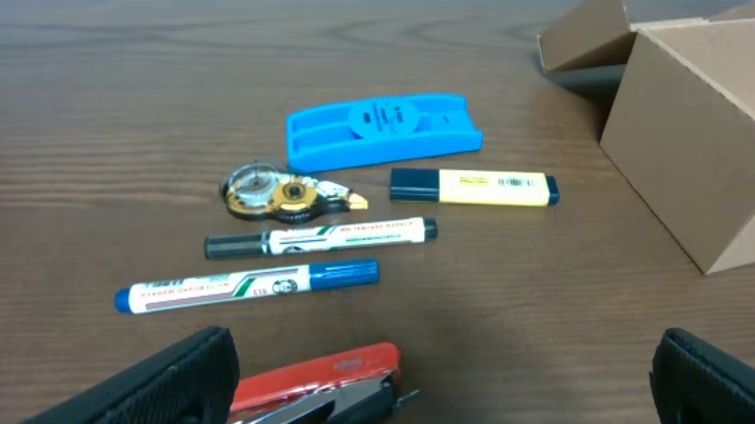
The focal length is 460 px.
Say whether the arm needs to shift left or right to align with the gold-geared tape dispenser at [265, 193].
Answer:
left
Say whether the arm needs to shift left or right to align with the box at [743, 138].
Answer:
right
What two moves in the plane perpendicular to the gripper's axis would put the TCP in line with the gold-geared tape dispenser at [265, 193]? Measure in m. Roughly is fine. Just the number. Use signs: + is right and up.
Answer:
(-0.12, -0.06)
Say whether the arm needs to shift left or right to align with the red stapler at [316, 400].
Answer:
left
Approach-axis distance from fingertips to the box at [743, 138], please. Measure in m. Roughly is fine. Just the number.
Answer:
0.15
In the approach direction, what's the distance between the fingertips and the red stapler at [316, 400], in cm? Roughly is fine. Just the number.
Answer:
7
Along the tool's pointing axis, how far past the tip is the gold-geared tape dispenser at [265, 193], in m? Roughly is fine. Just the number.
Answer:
0.20
